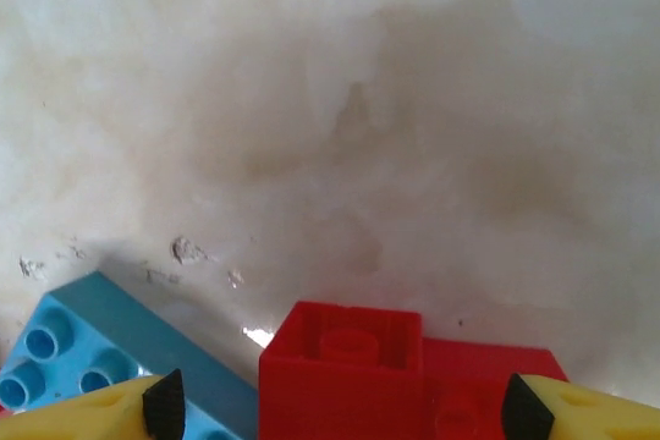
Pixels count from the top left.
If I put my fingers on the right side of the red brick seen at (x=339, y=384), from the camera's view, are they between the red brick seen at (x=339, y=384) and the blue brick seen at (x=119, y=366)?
No
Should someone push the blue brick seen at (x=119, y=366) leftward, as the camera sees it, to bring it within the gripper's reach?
No
